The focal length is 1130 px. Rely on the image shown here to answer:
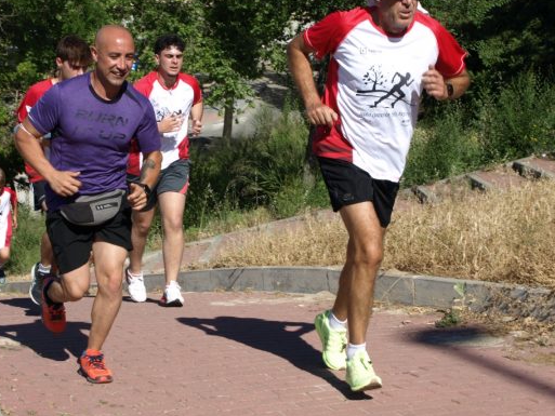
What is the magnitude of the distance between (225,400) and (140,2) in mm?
16591

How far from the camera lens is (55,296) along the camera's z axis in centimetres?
663

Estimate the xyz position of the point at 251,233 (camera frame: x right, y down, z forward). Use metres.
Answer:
(-0.27, 0.27, 11.94)

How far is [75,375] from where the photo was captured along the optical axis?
6.29 metres

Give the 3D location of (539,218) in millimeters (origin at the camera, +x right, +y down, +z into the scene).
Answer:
(1965, 81, 8455)

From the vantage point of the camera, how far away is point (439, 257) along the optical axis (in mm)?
8473

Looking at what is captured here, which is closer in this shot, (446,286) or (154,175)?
(154,175)

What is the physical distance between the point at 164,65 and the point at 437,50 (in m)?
3.43

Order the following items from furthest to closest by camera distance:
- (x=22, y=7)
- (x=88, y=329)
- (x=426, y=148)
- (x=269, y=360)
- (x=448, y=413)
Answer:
(x=22, y=7), (x=426, y=148), (x=88, y=329), (x=269, y=360), (x=448, y=413)

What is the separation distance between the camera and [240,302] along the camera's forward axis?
936 cm

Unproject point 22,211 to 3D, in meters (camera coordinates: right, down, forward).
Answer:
(-5.07, 0.06, 22.47)

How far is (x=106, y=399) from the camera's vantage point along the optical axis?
228 inches

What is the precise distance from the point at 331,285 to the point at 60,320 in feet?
9.67

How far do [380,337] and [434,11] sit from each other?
10408 mm

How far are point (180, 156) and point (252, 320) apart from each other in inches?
62.6

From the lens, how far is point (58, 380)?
616 cm

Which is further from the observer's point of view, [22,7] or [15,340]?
[22,7]

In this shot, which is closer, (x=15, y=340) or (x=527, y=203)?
(x=15, y=340)

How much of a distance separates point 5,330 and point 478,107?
10992 millimetres

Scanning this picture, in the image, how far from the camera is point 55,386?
6.03m

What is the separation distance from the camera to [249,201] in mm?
17583

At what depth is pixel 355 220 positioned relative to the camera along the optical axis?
5.83 meters

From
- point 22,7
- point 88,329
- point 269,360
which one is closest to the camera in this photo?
point 269,360
